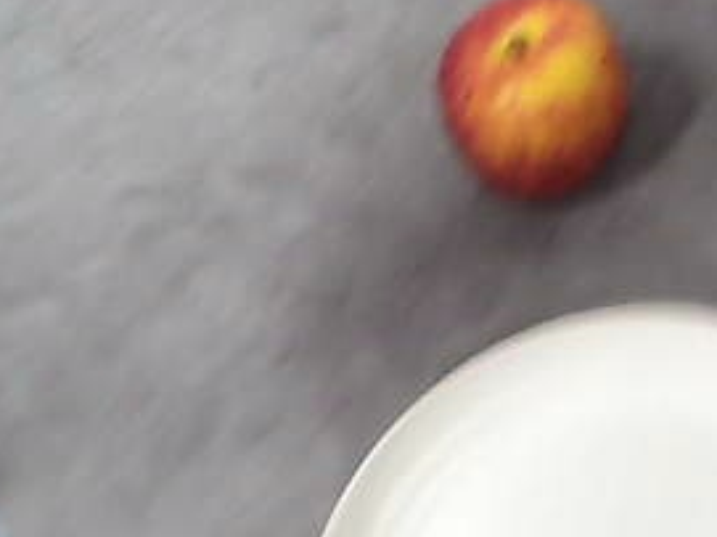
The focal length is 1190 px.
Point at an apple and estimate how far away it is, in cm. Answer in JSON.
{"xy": [535, 70], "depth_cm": 43.9}
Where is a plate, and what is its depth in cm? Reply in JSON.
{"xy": [641, 458], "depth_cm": 40.8}
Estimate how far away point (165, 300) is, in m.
0.575
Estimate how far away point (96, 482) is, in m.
0.539
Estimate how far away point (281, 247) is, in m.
0.553
